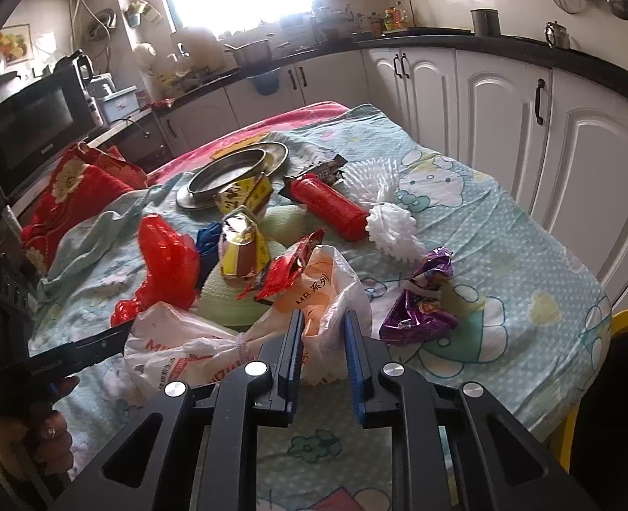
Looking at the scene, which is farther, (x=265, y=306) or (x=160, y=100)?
(x=160, y=100)

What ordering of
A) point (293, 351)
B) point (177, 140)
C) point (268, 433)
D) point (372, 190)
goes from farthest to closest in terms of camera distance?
point (177, 140) → point (372, 190) → point (268, 433) → point (293, 351)

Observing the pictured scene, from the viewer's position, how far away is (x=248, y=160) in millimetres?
422

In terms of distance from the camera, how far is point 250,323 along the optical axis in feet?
0.59

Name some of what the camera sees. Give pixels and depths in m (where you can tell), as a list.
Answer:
- yellow wrapper (241, 250): 0.173 m
- red bottle (327, 206): 0.244 m
- red wrapper (283, 273): 0.143 m
- yellow-rimmed bin (626, 359)
- red cushion (73, 194)
- white foam net (395, 229)

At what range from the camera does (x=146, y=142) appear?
1248mm

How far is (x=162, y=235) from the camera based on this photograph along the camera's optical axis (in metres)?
0.18

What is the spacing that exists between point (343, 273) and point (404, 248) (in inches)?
2.40

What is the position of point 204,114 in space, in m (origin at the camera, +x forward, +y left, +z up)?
(1.295, 0.653, 0.825)

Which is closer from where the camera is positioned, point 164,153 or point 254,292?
point 254,292

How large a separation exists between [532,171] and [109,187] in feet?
3.50

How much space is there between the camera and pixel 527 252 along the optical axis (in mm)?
174

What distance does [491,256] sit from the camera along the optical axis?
0.18 meters

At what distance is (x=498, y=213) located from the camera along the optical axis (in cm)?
21.2

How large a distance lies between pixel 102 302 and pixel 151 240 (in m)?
0.21

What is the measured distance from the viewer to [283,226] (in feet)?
0.76

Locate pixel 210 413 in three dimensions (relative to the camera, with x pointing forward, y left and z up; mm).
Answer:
(62, 30, -45)

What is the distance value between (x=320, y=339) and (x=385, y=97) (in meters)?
1.53
